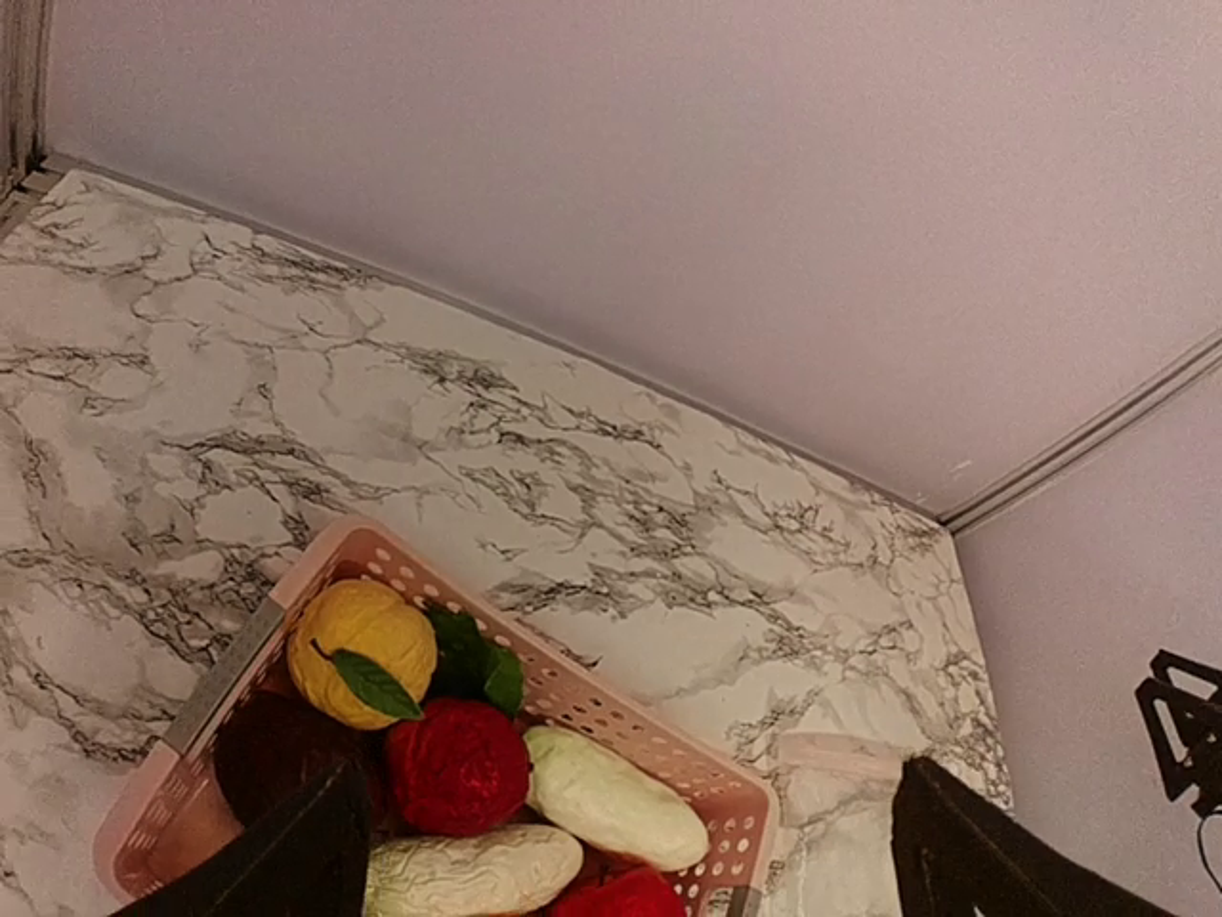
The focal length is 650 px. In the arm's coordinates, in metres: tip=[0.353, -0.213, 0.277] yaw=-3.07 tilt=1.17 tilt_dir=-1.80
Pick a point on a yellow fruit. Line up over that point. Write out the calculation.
Yellow fruit: pixel (358, 616)
Going straight down, the gripper lands at: (335, 838)
Gap right in the picture ≈ -0.017 m, after correcting for the viewing angle (in raw pixels, the point is right of the landing spot)
Gap up in the picture ≈ 0.097 m
Picture right, in the arm's axes = (cos(yaw), sin(yaw)) = (cos(-3.07), sin(-3.07)) = (-0.997, -0.072)
Picture up, in the arm's axes = (-sin(yaw), cos(yaw)) = (0.072, -0.997)
Move = gap right · picture right + gap up · picture up = -0.017 · (-0.997, -0.072) + 0.097 · (0.072, -0.997) = (0.024, -0.095) m
New position = tip + move = (0.353, -0.213) + (0.024, -0.095) = (0.377, -0.308) m
Length of the move = √(0.024² + (-0.095)²) = 0.098 m
Lined up before moving (within 0.02 m)? 0.098 ≥ 0.02, so no
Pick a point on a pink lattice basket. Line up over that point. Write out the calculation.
Pink lattice basket: pixel (172, 788)
Going straight down, the gripper lands at: (335, 838)
Gap right in the picture ≈ -0.084 m
Gap up in the picture ≈ 0.003 m
Picture right, in the arm's axes = (cos(yaw), sin(yaw)) = (cos(-3.07), sin(-3.07)) = (-0.997, -0.072)
Picture up, in the arm's axes = (-sin(yaw), cos(yaw)) = (0.072, -0.997)
Move = gap right · picture right + gap up · picture up = -0.084 · (-0.997, -0.072) + 0.003 · (0.072, -0.997) = (0.084, 0.003) m
New position = tip + move = (0.353, -0.213) + (0.084, 0.003) = (0.437, -0.210) m
Length of the move = √(0.084² + 0.003²) = 0.084 m
Lined up before moving (within 0.02 m)? 0.084 ≥ 0.02, so no
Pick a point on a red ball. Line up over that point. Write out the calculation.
Red ball: pixel (461, 763)
Going straight down, the gripper lands at: (335, 838)
Gap right in the picture ≈ 0.042 m
Gap up in the picture ≈ 0.041 m
Picture right, in the arm's axes = (cos(yaw), sin(yaw)) = (cos(-3.07), sin(-3.07)) = (-0.997, -0.072)
Picture up, in the arm's axes = (-sin(yaw), cos(yaw)) = (0.072, -0.997)
Move = gap right · picture right + gap up · picture up = 0.042 · (-0.997, -0.072) + 0.041 · (0.072, -0.997) = (-0.039, -0.044) m
New position = tip + move = (0.353, -0.213) + (-0.039, -0.044) = (0.314, -0.257) m
Length of the move = √((-0.039)² + (-0.044)²) = 0.059 m
Lined up before moving (within 0.02 m)? 0.059 ≥ 0.02, so no
